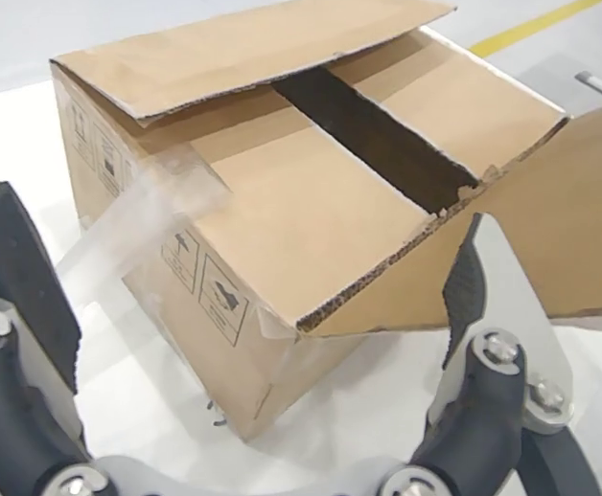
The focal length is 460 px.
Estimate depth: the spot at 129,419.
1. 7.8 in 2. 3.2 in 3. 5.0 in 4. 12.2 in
4
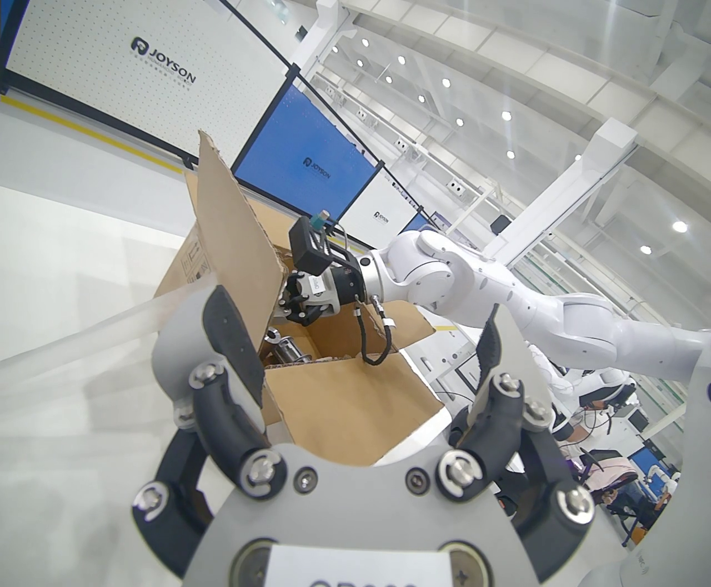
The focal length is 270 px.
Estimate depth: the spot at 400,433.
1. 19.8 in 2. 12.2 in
2
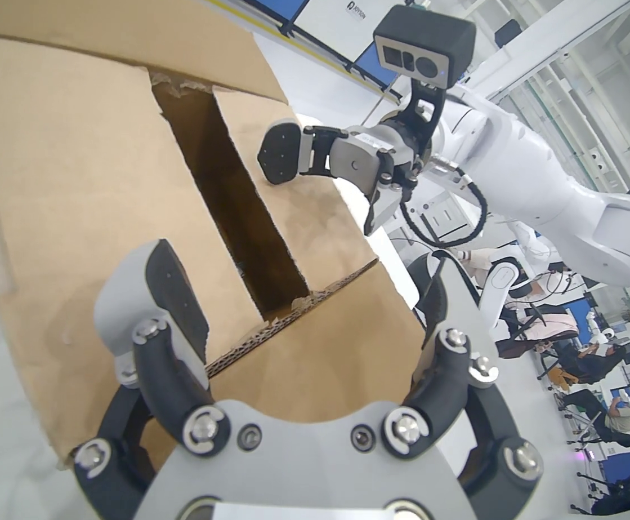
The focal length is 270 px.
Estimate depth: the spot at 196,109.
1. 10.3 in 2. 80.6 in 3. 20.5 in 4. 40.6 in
1
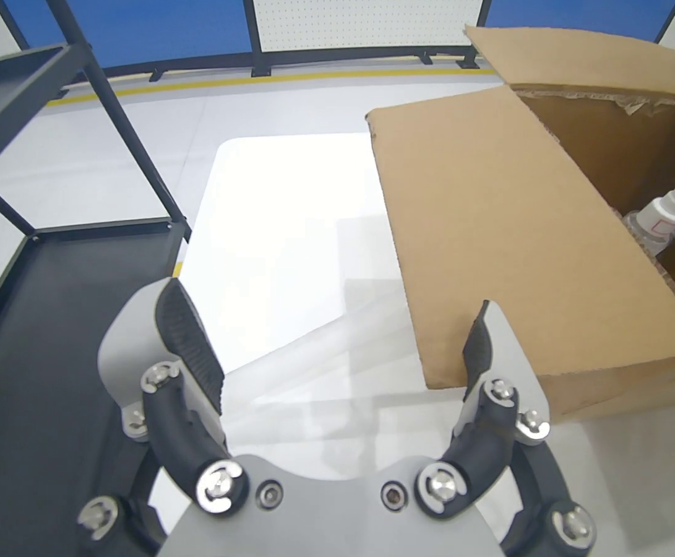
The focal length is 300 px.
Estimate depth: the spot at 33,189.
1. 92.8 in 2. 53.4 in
2
